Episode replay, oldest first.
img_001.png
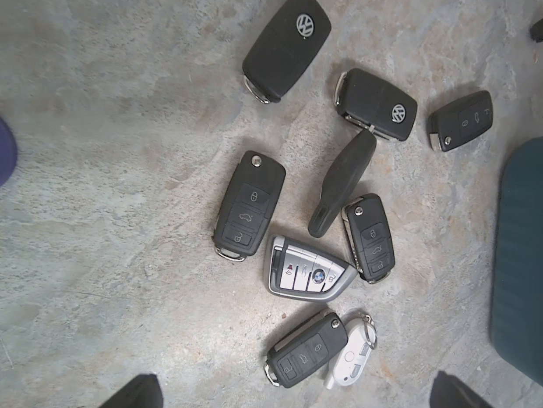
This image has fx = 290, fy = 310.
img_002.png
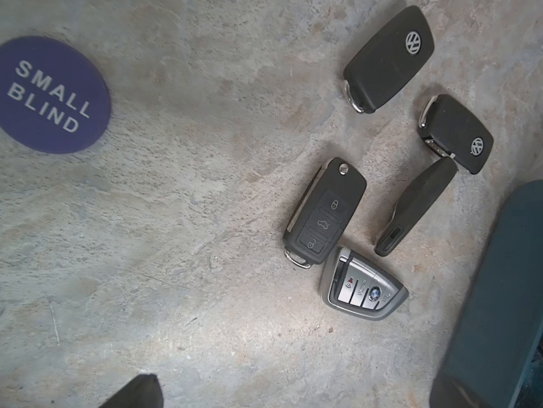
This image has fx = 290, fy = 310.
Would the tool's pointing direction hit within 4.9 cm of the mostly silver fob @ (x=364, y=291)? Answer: No.
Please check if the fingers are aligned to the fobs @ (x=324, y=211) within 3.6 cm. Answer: Yes.
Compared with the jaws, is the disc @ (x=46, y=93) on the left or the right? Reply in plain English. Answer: To center on the disc @ (x=46, y=93), the arm must translate left.
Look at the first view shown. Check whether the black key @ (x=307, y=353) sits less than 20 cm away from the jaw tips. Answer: Yes.
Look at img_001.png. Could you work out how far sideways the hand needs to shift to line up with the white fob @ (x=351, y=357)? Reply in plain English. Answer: The TCP must translate sideways to align with the white fob @ (x=351, y=357), by 4.4 cm right.
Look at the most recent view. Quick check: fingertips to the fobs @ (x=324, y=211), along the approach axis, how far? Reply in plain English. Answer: The gripper's remaining advance to be level with the fobs @ (x=324, y=211) is 10.0 cm.
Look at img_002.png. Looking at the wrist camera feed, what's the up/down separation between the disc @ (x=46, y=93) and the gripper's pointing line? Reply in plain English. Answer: The up/down offset of the disc @ (x=46, y=93) from the tool axis, in the gripper's frame, is 7.5 cm up.
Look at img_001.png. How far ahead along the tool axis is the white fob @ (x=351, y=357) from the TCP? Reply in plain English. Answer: Moving straight along its axis, the tool tip reaches the level of the white fob @ (x=351, y=357) after 10.5 cm.
